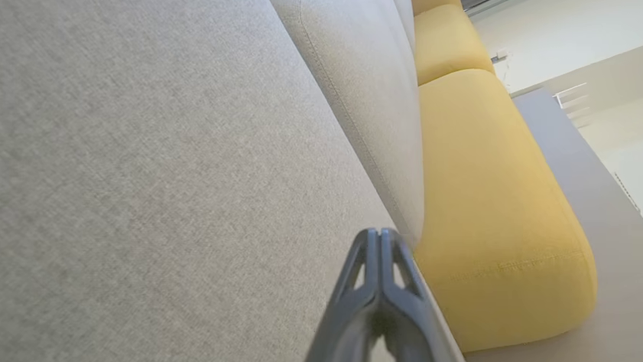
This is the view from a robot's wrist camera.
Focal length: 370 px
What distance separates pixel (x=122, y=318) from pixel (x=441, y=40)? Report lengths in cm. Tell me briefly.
Estimated: 208.6 centimetres.

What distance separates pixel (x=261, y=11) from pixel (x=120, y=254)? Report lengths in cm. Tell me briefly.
Estimated: 27.4 centimetres.

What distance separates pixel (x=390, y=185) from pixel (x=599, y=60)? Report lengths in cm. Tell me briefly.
Estimated: 164.3 centimetres.

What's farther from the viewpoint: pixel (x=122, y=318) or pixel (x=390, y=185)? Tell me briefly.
Pixel (x=390, y=185), I'd say.

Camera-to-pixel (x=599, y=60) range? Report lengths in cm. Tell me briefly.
164.6 centimetres from the camera.

